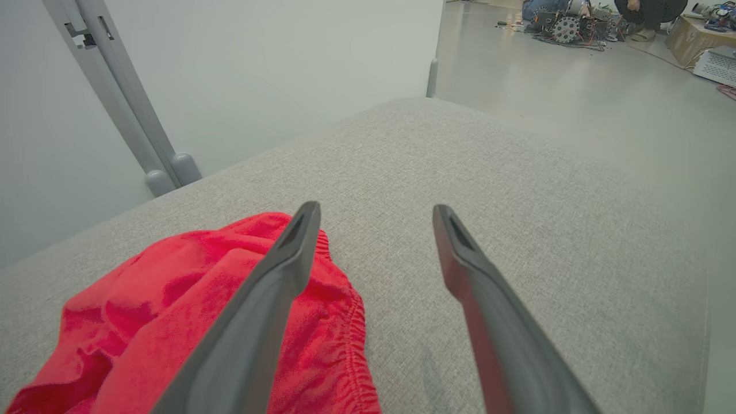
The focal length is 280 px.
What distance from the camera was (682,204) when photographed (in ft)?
0.96

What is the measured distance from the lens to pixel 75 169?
17.10 inches

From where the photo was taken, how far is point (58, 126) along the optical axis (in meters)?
0.40

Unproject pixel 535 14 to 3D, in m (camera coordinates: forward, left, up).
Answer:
(2.303, -1.412, 1.551)

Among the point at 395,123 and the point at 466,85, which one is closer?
the point at 395,123

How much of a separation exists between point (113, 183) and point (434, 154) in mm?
553

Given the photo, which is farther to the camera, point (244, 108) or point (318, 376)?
point (244, 108)

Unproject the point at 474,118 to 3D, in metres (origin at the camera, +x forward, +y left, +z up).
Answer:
(0.445, -0.169, 0.127)

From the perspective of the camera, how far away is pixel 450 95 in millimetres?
1690

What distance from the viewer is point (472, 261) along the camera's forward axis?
73 mm

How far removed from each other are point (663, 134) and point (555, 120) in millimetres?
547

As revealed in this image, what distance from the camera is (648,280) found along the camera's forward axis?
225mm

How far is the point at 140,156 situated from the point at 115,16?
224 millimetres

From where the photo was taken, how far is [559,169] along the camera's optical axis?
33.5 centimetres

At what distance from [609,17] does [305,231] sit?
340.1 centimetres

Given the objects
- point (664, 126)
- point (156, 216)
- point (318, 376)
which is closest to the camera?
point (318, 376)

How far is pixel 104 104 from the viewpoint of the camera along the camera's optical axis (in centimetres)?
42.9
